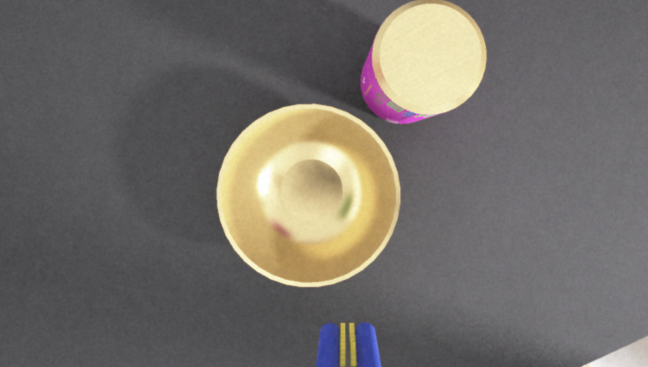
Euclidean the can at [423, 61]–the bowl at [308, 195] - 163 millimetres
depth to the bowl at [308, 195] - 410 millimetres
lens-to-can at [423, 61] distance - 285 millimetres
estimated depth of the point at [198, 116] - 411 millimetres
